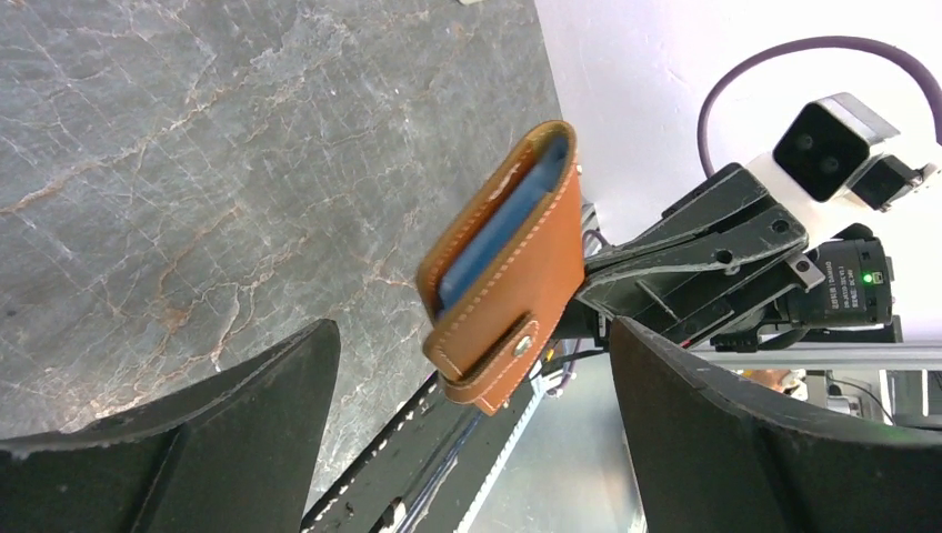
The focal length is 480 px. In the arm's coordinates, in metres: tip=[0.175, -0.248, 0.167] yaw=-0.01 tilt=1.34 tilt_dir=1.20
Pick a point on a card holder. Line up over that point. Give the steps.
Card holder: at (501, 272)
Going straight down, the gripper lands at: (472, 328)
Error right in the image: about -0.012 m, after correcting for the viewing angle (in raw pixels, the point is right of the landing spot)
Error up in the image: about 0.012 m
Image right, in the arm's axes = (cos(yaw), sin(yaw)) = (cos(-0.01), sin(-0.01)) = (1.000, -0.010)
Image up, in the arm's axes = (-sin(yaw), cos(yaw)) = (0.010, 1.000)
Move = error right * image right + error up * image up = -0.012 * (1.000, -0.010) + 0.012 * (0.010, 1.000) = (-0.012, 0.012) m
Target = tip + move = (0.175, -0.248) + (-0.012, 0.012) = (0.163, -0.236) m
Length of the move = sqrt((-0.012)^2 + 0.012^2) = 0.017 m
Lined up before moving (within 0.02 m)? 0.017 < 0.02, so yes
